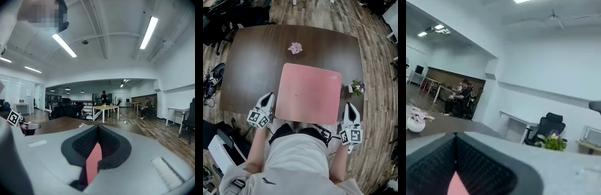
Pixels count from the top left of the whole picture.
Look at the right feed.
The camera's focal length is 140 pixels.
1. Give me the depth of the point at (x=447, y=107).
approximately 3.42 meters
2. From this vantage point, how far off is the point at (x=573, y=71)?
approximately 2.83 meters
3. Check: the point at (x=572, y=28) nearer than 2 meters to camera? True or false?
false
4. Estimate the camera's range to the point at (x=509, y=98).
approximately 3.63 meters
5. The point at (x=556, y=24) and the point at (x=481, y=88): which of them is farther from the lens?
the point at (x=481, y=88)
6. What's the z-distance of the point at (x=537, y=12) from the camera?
approximately 2.96 meters
